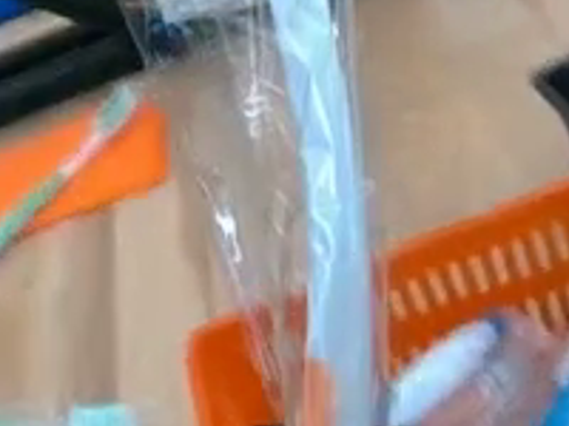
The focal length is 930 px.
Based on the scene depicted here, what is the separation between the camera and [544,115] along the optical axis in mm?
421

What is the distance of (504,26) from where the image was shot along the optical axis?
0.488 m

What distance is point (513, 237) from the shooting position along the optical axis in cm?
29.9

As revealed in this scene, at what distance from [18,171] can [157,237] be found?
0.459ft

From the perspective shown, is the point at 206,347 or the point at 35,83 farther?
the point at 35,83

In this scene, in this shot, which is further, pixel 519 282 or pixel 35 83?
pixel 35 83

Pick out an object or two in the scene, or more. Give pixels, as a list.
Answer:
- clear-wrapped toothbrush [288, 132]

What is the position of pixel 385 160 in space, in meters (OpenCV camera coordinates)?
(0.046, -0.023, 0.435)

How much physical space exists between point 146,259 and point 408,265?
6.88 inches

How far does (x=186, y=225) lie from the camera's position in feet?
1.469

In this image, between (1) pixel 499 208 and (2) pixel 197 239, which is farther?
(2) pixel 197 239

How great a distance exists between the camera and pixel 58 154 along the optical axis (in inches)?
21.35

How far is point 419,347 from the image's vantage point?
0.309 meters

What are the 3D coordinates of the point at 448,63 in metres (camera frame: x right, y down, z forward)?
(0.081, -0.074, 0.481)

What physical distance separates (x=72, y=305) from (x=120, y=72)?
0.210 meters

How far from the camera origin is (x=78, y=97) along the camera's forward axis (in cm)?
59.1

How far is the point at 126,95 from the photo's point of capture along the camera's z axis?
1.773ft

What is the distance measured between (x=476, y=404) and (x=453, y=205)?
0.477 ft
